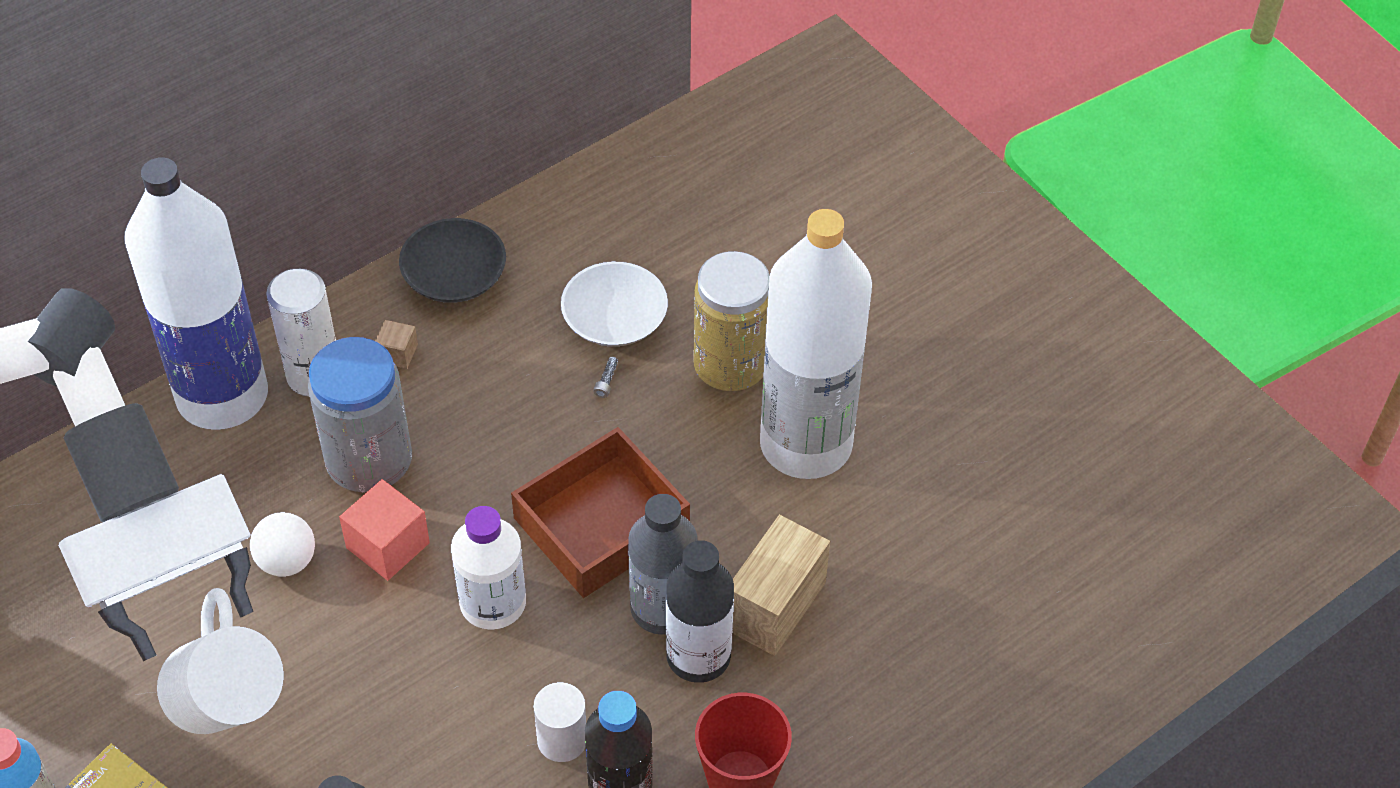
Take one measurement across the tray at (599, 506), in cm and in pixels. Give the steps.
True size ≈ 13.1 cm
Opposite edges: (543, 551), (652, 465)
Size in the image = √((652 − 543)² + (551 − 465)²) = 139 px
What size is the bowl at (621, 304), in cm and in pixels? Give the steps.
True size ≈ 10.3 cm
Opposite edges: (561, 304), (666, 304)
Size in the image = 666 − 561 = 105 px
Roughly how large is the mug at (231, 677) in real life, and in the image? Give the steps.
True size ≈ 8.2 cm
Opposite edges: (182, 647), (273, 703)
Size in the image = √((273 − 182)² + (703 − 647)²) = 107 px
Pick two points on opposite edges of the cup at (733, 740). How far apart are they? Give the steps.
True size ≈ 7.9 cm
Opposite edges: (695, 740), (791, 740)
Size in the image = 791 − 695 = 96 px
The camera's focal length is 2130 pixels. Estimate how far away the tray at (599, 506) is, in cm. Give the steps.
Depth = focal length × true size ÷ size in the image = 2130 × 13.1 ÷ 139 = 200.7 cm
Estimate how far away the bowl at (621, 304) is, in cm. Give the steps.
Depth = focal length × true size ÷ size in the image = 2130 × 10.3 ÷ 105 = 208.9 cm
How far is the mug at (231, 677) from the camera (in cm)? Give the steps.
Depth = focal length × true size ÷ size in the image = 2130 × 8.2 ÷ 107 = 163.2 cm
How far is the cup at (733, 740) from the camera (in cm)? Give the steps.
Depth = focal length × true size ÷ size in the image = 2130 × 7.9 ÷ 96 = 175.3 cm
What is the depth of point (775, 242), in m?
2.154
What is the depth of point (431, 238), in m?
2.134
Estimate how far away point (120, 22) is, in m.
2.092
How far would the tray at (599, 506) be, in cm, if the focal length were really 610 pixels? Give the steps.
Depth = focal length × true size ÷ size in the image = 610 × 13.1 ÷ 139 = 57.5 cm
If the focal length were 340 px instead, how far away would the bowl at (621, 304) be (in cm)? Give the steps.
Depth = focal length × true size ÷ size in the image = 340 × 10.3 ÷ 105 = 33.4 cm
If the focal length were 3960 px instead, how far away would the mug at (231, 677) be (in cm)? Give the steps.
Depth = focal length × true size ÷ size in the image = 3960 × 8.2 ÷ 107 = 303.5 cm
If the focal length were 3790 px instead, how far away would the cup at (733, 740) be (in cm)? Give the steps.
Depth = focal length × true size ÷ size in the image = 3790 × 7.9 ÷ 96 = 311.9 cm
